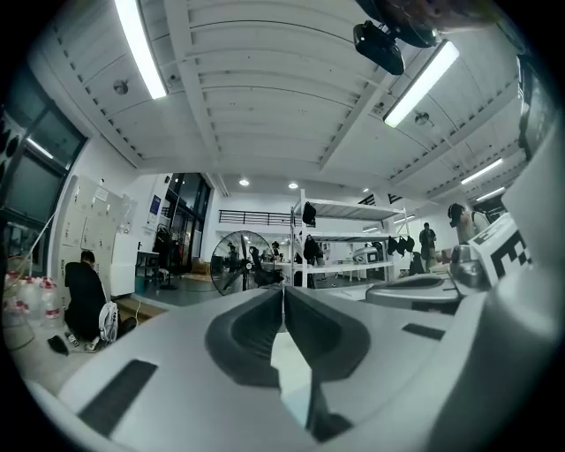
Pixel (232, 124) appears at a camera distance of 1.58 m.
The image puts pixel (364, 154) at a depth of 2.09 m.
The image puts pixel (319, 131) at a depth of 1.71 m.
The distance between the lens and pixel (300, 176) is 2.43 m.
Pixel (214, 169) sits 2.21 m from the camera.
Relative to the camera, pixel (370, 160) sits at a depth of 2.19 m.
